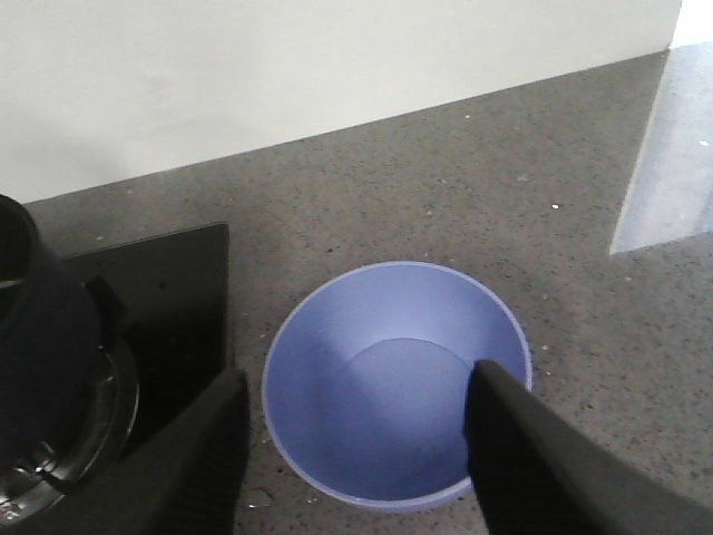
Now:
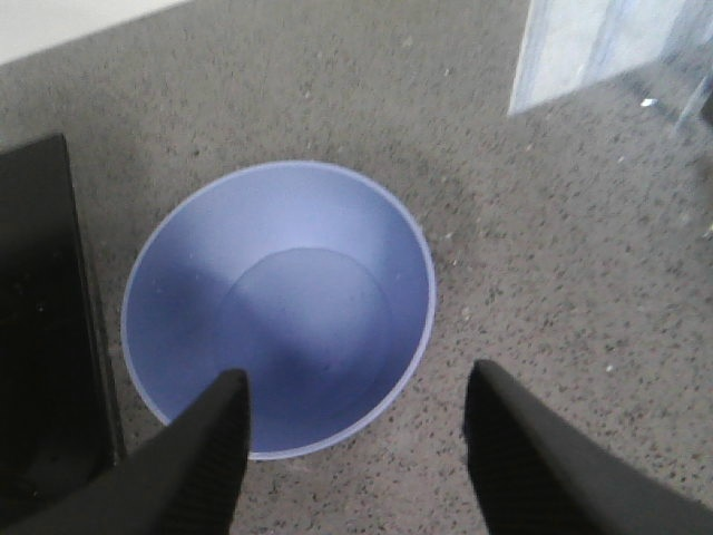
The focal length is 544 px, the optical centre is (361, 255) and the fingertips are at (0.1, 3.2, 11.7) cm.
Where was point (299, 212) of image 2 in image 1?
[414, 306]
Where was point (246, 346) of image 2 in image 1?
[352, 415]
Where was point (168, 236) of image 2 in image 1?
[304, 314]
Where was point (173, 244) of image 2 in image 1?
[306, 321]
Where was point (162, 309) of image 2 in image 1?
[290, 374]
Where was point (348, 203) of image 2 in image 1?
[458, 303]
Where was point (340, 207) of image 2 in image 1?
[451, 306]
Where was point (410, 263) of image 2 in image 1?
[510, 361]
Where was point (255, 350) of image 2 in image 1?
[359, 420]
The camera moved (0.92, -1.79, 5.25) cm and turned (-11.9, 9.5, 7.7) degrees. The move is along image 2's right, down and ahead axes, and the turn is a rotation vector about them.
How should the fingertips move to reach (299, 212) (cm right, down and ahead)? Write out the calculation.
In image 1: (414, 306)
Lens distortion: small
Corrected for the turn = (414, 306) rotated by (11.9, -9.5, -7.7) degrees = (322, 191)
Parallax in x = 322 − 299 = 23 px
Pixels from centre = 322 − 361 = -39 px
Depth = (focal length × move right − pixels from centre × move ahead) ÷ parallax = (544 × 0.92 − (-39) × 5.25) ÷ 23 = (500.48 − (-204.75)) ÷ 23 = 705.23 ÷ 23 = 30.7 cm
Right of the camera = (x − centre x) × depth ÷ focal length = (299 − 361) × 30.7 ÷ 544 = -3.5 cm
Down from the camera = (y − centre y) × depth ÷ focal length = (212 − 255) × 30.7 ÷ 544 = -2.4 cm
Offset = (right, down, depth) − fingertips = (-3.5, -2.4, 30.7) − (0.1, 3.2, 11.7) = (-3.6, -5.6, 19.0) cm
Between the fingers? no
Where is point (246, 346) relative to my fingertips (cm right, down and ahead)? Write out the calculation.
In image 1: (352, 415)
Lens distortion: small
Corrected for the turn = (352, 415) rotated by (11.9, -9.5, -7.7) degrees = (276, 305)
Parallax in y = 305 − 346 = -41 px
Pixels from centre = 305 − 255 = 50 px
Depth = (focal length × move down − pixels from centre × move ahead) ÷ parallax = (544 × (-1.79) − 50 × 5.25) ÷ (-41) = (-973.76 − 262.5) ÷ (-41) = -1236.26 ÷ (-41) = 30.2 cm
Right of the camera = (x − centre x) × depth ÷ focal length = (246 − 361) × 30.2 ÷ 544 = -6.4 cm
Down from the camera = (y − centre y) × depth ÷ focal length = (346 − 255) × 30.2 ÷ 544 = 5.1 cm
Offset = (right, down, depth) − fingertips = (-6.4, 5.1, 30.2) − (0.1, 3.2, 11.7) = (-6.5, 1.9, 18.5) cm
Between the fingers? no
